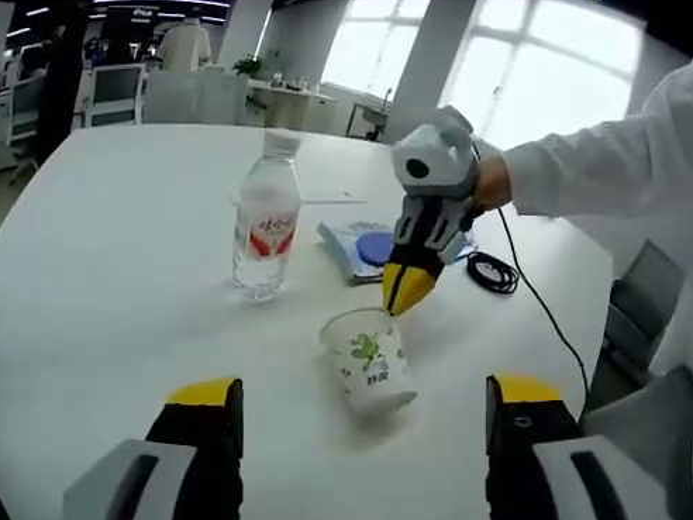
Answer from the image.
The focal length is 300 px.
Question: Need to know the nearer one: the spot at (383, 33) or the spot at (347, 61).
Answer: The spot at (383, 33).

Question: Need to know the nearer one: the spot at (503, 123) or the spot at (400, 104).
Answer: The spot at (503, 123).

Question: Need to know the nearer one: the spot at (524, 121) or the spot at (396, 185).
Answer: The spot at (396, 185).

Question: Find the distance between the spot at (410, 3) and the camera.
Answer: 2.62 m.

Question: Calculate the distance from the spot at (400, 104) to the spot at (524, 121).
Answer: 1.45 m.

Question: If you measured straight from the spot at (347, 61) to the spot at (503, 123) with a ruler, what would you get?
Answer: 2.62 m.

